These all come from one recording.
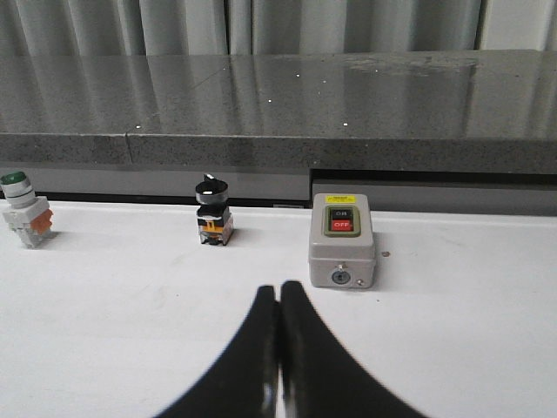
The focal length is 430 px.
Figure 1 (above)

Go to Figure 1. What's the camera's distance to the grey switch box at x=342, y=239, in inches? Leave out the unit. 15
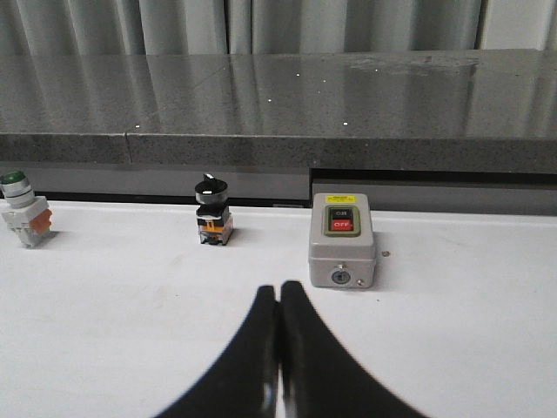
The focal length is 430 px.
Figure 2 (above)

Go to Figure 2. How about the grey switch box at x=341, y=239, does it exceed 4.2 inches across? No.
